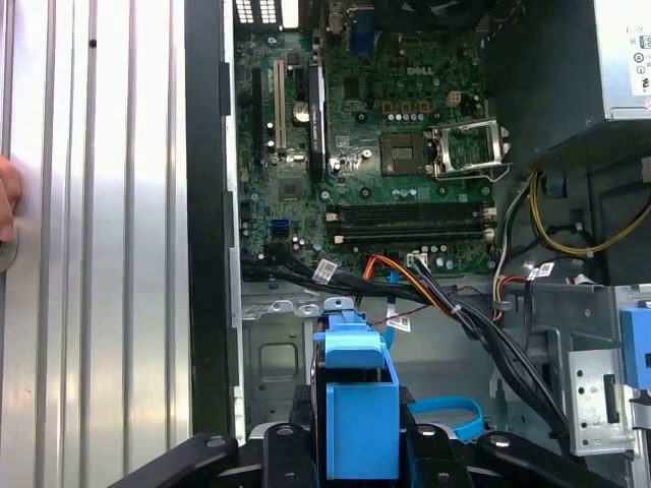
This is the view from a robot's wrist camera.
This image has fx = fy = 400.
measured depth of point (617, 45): 260 millimetres
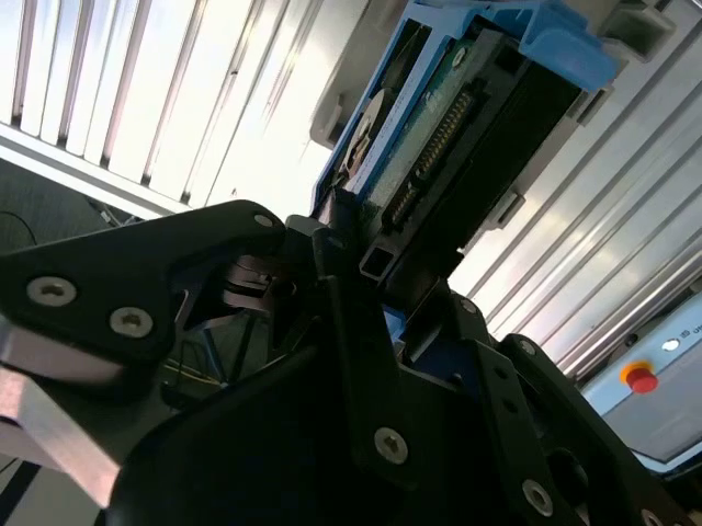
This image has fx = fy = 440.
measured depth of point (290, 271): 115 millimetres
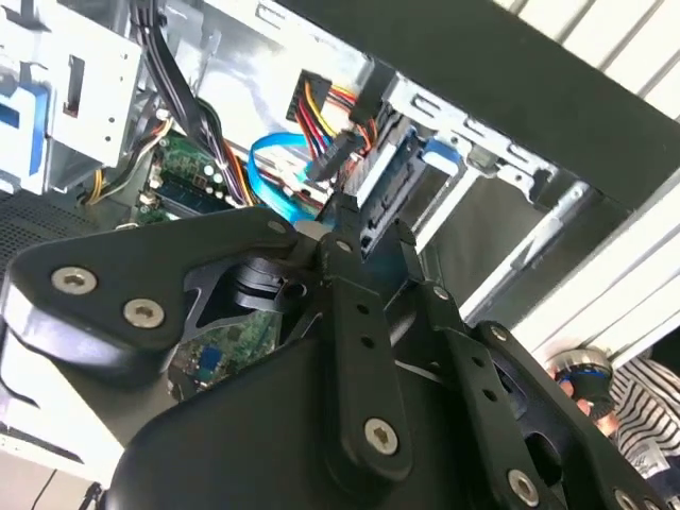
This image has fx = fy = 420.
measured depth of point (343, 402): 68 millimetres
